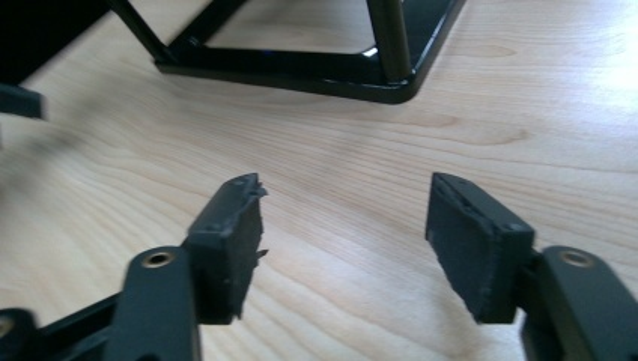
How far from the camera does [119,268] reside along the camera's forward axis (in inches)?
7.82

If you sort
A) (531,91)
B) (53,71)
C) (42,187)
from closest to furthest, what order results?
(531,91) < (42,187) < (53,71)

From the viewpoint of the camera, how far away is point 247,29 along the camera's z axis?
0.32 meters

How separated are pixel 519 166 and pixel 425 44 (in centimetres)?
9.6

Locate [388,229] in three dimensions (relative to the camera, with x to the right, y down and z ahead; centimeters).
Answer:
(3.3, 2.3, 15.4)

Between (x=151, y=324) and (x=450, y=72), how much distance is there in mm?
200

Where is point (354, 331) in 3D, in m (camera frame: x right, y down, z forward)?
(0.015, 0.062, 0.134)

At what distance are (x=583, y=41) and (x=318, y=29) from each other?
0.594 ft

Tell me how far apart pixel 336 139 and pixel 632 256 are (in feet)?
0.46

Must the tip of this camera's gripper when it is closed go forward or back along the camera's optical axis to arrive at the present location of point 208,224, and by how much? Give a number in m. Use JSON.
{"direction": "back", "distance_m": 0.045}

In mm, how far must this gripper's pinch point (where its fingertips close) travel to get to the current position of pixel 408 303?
56

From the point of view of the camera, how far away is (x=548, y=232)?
13.0 centimetres

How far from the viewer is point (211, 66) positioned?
0.28 meters

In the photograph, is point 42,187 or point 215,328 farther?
point 42,187

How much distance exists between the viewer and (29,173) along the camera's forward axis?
1.001ft

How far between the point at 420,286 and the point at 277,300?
6.5cm

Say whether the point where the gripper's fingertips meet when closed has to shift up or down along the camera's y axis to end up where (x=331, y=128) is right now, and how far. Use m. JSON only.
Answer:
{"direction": "up", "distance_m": 0.038}

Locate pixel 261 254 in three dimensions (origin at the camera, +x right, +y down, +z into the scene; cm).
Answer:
(-2.8, 3.7, 16.1)

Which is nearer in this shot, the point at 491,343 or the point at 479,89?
the point at 491,343

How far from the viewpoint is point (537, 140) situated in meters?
0.15

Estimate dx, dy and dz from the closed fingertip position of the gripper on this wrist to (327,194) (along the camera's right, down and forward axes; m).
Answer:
(-0.004, 0.001, 0.064)

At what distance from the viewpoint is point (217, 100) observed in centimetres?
26.6

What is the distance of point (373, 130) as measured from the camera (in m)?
0.19

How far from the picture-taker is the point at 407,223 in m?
0.15

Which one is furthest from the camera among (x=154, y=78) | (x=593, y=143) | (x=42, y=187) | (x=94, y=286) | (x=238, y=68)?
(x=154, y=78)

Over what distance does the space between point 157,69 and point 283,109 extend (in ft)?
0.61
